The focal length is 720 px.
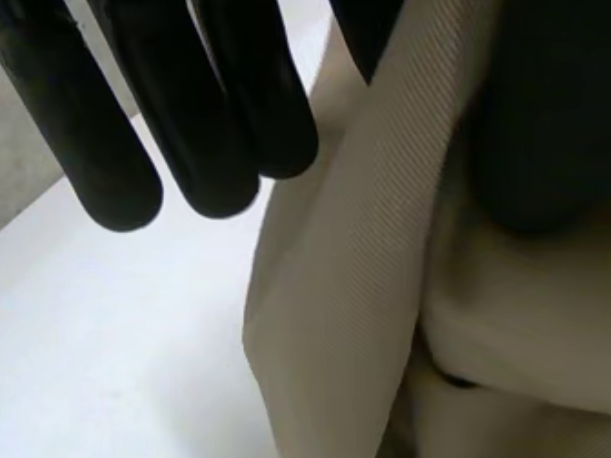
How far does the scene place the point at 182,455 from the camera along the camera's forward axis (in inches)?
9.48

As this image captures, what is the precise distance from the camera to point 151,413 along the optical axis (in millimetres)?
269

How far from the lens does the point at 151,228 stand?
410mm

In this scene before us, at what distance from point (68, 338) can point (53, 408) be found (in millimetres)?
52

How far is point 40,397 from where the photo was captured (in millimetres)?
329

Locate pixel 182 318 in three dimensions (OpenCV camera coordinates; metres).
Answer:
(-0.053, 0.039, 0.309)

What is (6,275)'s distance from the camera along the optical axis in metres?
0.505

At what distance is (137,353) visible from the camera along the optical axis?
0.309 meters

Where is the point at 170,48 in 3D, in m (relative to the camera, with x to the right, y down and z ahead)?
(-0.024, -0.032, 0.125)

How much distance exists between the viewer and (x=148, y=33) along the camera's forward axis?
0.124 m

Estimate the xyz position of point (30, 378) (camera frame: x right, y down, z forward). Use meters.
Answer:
(-0.134, 0.073, 0.349)

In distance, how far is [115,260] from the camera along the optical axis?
1.323ft

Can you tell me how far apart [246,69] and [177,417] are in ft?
0.532

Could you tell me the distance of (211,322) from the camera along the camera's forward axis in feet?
0.961

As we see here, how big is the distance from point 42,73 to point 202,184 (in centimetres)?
3.3
